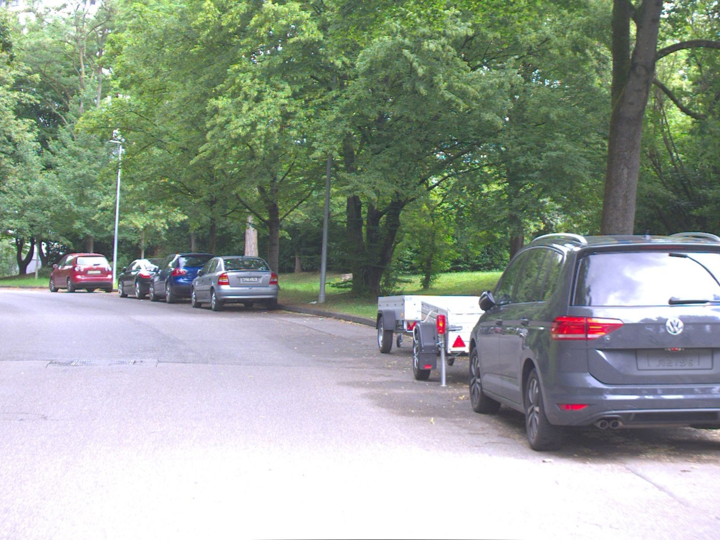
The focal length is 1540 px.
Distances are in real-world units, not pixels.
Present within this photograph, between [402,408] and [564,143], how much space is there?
21.7m

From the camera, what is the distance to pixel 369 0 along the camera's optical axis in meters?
27.3

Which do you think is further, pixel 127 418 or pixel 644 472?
pixel 127 418

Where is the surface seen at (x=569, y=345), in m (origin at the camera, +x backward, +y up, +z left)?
(-11.08, -0.54, -1.51)

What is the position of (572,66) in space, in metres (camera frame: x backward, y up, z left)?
(-42.41, 5.57, -5.85)

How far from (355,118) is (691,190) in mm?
12549

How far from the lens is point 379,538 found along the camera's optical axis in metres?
8.20

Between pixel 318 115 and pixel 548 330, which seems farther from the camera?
pixel 318 115

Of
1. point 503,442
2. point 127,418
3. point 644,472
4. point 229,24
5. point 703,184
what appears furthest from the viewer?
point 703,184

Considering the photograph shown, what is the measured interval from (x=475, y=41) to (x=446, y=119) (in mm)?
2562

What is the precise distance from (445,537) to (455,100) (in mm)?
29466

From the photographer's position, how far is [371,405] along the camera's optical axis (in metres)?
15.0

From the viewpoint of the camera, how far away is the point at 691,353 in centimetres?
1085

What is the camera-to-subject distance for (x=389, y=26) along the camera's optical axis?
29810 millimetres

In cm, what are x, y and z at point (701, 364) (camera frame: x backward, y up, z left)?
(-1091, -66, -242)

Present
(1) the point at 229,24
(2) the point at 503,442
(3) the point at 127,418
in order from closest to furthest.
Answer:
(2) the point at 503,442 → (3) the point at 127,418 → (1) the point at 229,24

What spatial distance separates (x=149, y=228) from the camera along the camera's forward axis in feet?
244

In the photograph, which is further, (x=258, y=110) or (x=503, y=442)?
(x=258, y=110)

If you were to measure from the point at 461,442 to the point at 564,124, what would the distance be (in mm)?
24887

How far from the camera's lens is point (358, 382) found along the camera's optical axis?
17.7m

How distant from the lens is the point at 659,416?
10823 mm

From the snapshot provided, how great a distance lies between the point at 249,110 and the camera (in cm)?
3603

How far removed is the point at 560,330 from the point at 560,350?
0.19 m
